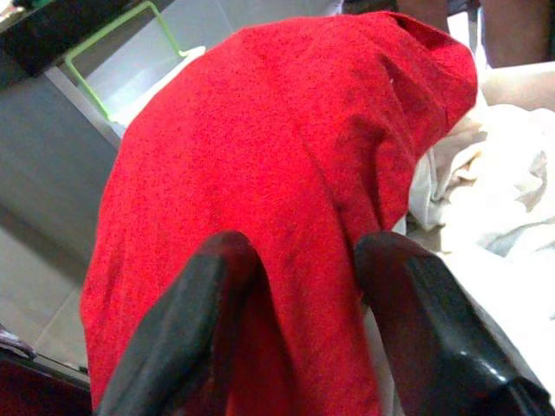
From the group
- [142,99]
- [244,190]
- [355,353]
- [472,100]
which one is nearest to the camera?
[355,353]

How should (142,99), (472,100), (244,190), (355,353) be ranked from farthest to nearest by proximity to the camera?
(142,99), (472,100), (244,190), (355,353)

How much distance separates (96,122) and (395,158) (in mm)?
436

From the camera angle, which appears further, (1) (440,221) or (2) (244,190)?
(1) (440,221)

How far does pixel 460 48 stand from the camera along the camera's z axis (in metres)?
0.22

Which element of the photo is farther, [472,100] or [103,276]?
[472,100]

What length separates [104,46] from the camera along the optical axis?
469 millimetres

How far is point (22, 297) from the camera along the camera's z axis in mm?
869

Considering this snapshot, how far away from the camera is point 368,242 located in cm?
8.9

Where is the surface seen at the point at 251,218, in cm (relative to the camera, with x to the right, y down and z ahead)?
(-0.8, 0.3, 11.0)

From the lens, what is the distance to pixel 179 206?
12.9 centimetres

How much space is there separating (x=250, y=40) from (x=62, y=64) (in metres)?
0.36

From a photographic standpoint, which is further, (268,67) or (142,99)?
(142,99)

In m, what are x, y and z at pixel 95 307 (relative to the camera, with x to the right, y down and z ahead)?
(-0.089, 0.047, 0.171)

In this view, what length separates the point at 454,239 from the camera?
17.3 centimetres

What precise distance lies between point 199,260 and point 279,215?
0.04 m

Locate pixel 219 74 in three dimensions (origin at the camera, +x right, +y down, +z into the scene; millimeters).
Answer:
(-27, -61, 159)

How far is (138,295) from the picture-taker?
0.13 m

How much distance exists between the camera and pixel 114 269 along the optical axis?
163 millimetres

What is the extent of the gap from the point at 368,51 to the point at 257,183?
0.274ft

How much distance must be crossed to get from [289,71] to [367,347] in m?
0.11

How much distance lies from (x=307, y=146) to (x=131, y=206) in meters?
0.09

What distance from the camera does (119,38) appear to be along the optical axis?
488 mm
